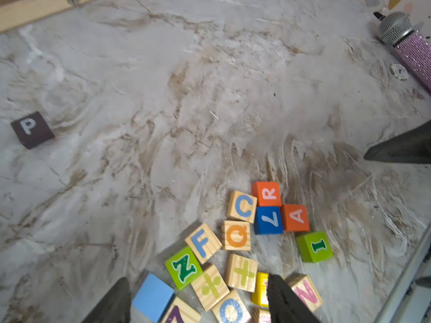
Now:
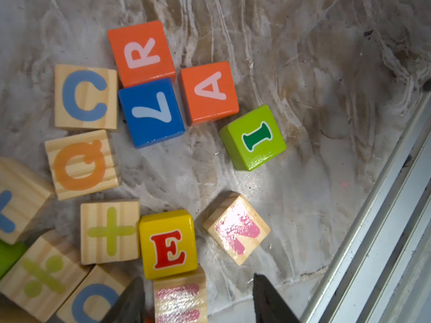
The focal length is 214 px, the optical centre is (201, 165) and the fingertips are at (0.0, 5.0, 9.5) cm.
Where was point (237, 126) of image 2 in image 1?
[309, 237]
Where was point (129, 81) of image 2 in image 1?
[262, 203]
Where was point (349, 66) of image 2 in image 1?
[366, 222]
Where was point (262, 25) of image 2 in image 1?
[319, 191]
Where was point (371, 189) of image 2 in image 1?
[385, 301]
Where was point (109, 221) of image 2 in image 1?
[244, 267]
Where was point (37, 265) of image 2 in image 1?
[210, 278]
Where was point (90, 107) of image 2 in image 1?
[245, 211]
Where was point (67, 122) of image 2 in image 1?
[234, 214]
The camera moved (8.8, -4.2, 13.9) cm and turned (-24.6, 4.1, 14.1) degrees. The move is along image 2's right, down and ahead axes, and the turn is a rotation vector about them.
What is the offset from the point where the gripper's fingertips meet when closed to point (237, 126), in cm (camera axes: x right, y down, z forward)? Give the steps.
Match in image 1: (309, 237)
Lens distortion: small
Corrected for the turn = (309, 237) rotated by (24.6, -4.1, -14.1) degrees = (291, 118)
Parallax in x = 291 − 237 = 54 px
Pixels from centre = 291 − 201 = 90 px
Depth = (focal length × move right − pixels from centre × move ahead) ÷ parallax = (214 × 8.8 − 90 × 13.9) ÷ 54 = (1883.2 − 1251) ÷ 54 = 632.2 ÷ 54 = 11.7 cm
Right of the camera = (x − centre x) × depth ÷ focal length = (237 − 201) × 11.7 ÷ 214 = 2.0 cm
Down from the camera = (y − centre y) × depth ÷ focal length = (126 − 165) × 11.7 ÷ 214 = -2.1 cm
From the fingertips = (right, down, depth) − fingertips = (2.0, -2.1, 11.7) − (0.0, 5.0, 9.5) = (2.0, -7.1, 2.2) cm
Would closing now pinch that exact spot? no
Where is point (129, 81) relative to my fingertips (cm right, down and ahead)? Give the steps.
Match in image 1: (262, 203)
Lens distortion: small
Corrected for the turn = (262, 203) rotated by (24.6, -4.1, -14.1) degrees = (243, 96)
Parallax in x = 243 − 129 = 114 px
Pixels from centre = 243 − 201 = 42 px
Depth = (focal length × move right − pixels from centre × move ahead) ÷ parallax = (214 × 8.8 − 42 × 13.9) ÷ 114 = (1883.2 − 583.8) ÷ 114 = 1299.4 ÷ 114 = 11.4 cm
Right of the camera ≈ -3.8 cm
Down from the camera ≈ -4.2 cm
From the fingertips = (right, down, depth) − fingertips = (-3.8, -4.2, 11.4) − (0.0, 5.0, 9.5) = (-3.8, -9.2, 1.9) cm
Would closing now pinch that exact spot? no
